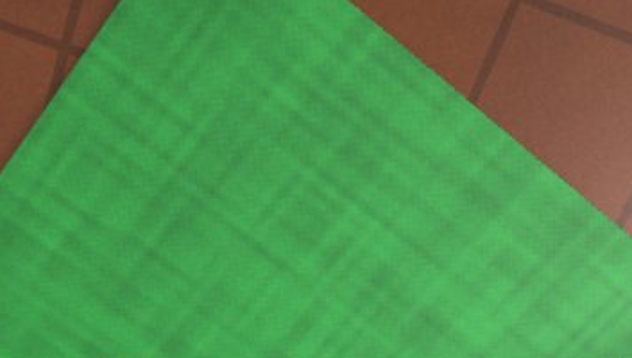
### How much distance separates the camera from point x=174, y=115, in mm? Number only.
211

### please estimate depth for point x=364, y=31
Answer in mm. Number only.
204

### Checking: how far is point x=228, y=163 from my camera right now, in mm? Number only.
214

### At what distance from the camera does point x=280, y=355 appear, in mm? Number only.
229

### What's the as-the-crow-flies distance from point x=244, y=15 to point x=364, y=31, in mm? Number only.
27

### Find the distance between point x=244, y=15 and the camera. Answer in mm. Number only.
204

